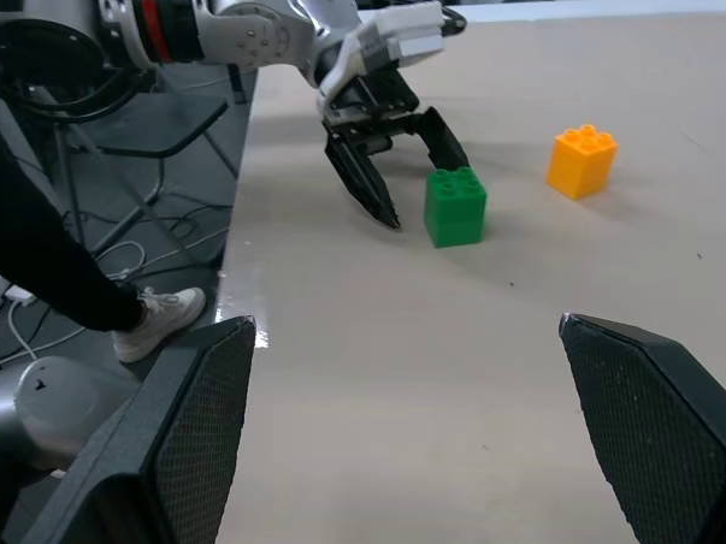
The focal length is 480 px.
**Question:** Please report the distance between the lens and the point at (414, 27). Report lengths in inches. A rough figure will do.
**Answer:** 10 inches.

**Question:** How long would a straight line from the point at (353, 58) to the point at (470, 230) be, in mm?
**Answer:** 126 millimeters.

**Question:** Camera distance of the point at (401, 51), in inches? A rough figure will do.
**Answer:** 10 inches.

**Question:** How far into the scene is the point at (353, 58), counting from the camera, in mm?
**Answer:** 290 millimeters.

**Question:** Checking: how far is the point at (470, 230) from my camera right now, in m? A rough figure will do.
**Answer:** 0.29 meters.

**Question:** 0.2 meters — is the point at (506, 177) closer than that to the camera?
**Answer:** No.

